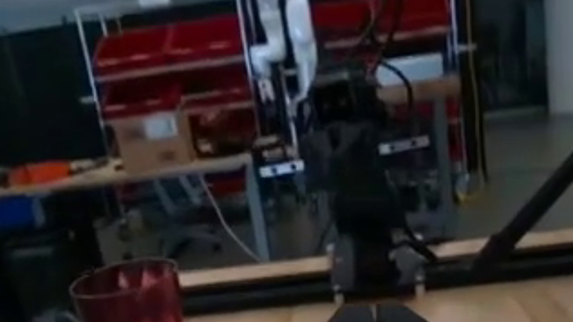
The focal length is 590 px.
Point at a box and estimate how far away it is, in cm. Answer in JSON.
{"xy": [154, 136], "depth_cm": 274.7}
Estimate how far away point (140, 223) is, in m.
4.365
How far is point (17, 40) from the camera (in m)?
4.334
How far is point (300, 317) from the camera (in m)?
0.755
